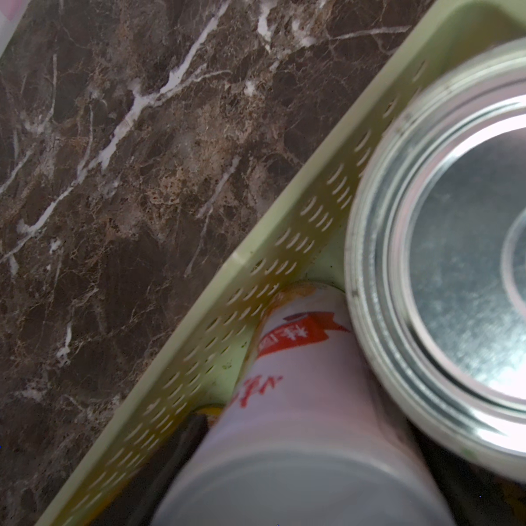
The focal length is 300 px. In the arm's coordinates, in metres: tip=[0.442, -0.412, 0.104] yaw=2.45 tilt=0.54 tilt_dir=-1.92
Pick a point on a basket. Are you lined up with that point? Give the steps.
Basket: at (430, 51)
Going straight down, the gripper lands at: (333, 356)
Gap right in the image ≈ 0.040 m
Gap up in the image ≈ 0.112 m
Image right, in the arm's axes = (cos(yaw), sin(yaw)) = (cos(2.45), sin(2.45)) = (-0.770, 0.638)
Image up, in the arm's axes = (-sin(yaw), cos(yaw)) = (-0.638, -0.770)
Move = gap right × image right + gap up × image up = 0.040 × (-0.770, 0.638) + 0.112 × (-0.638, -0.770) = (-0.102, -0.061) m
New position = tip + move = (0.442, -0.412) + (-0.102, -0.061) = (0.340, -0.473) m
Length of the move = √((-0.102)² + (-0.061)²) = 0.119 m
Lined up (within 0.02 m)? 0.119 ≥ 0.02, so no
